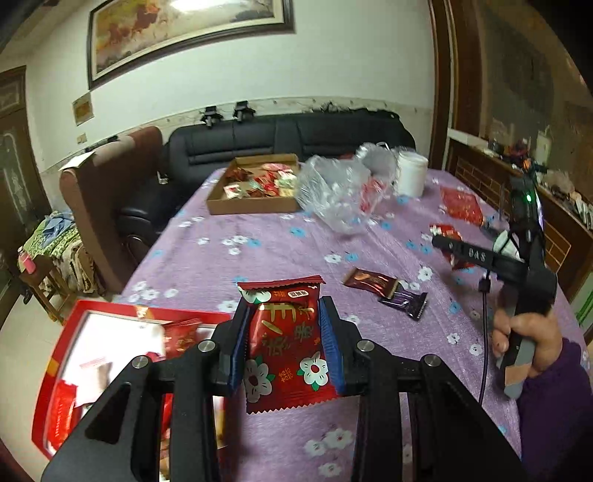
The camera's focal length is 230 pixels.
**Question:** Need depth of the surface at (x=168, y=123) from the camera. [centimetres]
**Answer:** 150.8 cm

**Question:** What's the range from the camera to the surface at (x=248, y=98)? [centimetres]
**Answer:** 145.4 cm

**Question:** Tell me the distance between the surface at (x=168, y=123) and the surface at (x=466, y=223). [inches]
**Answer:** 78.6 in

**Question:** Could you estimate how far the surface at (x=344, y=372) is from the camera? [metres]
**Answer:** 0.066 m

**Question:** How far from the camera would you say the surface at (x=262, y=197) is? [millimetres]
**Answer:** 467 mm

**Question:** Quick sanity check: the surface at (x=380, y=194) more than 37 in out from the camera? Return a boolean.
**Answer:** false

